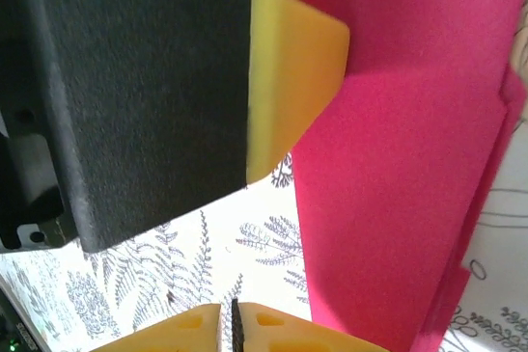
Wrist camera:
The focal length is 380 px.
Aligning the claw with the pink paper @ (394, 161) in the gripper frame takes 40 mm to the right and 36 mm up.
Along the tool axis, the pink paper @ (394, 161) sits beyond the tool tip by 14 mm.
